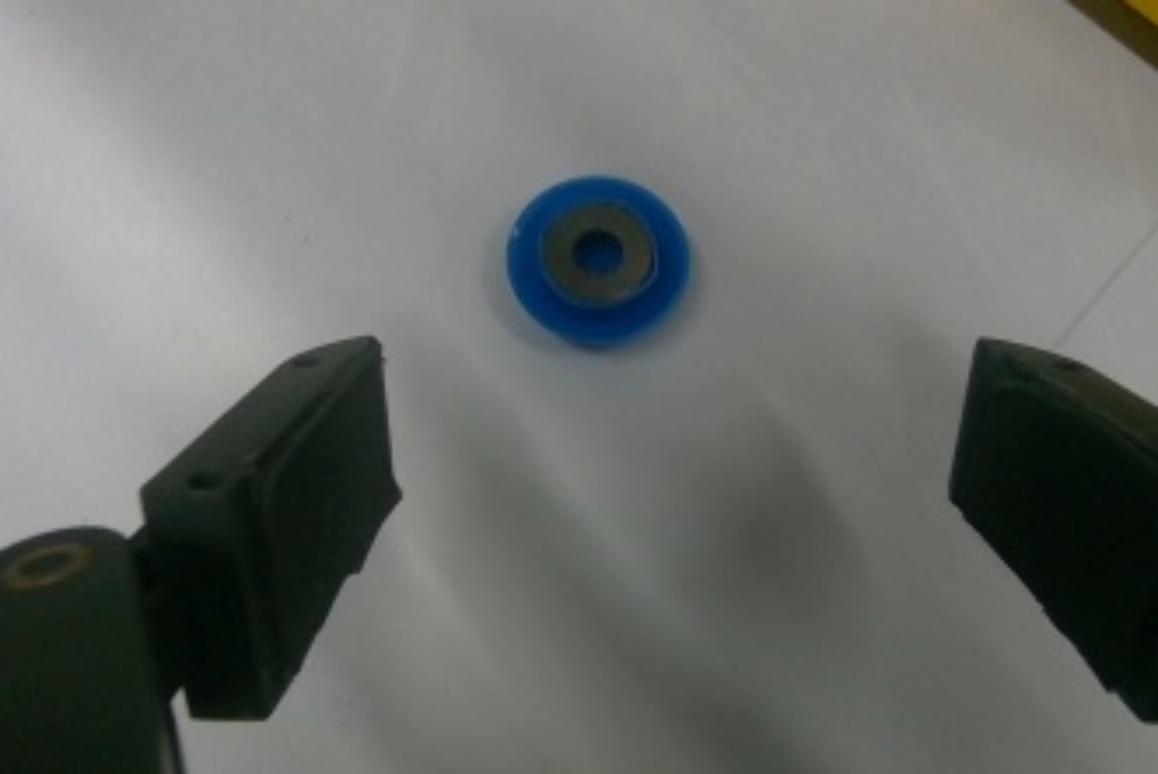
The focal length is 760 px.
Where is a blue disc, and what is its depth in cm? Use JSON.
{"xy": [599, 246], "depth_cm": 12.3}
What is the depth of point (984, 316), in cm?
13.0
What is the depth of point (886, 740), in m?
0.112
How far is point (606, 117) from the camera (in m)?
0.137
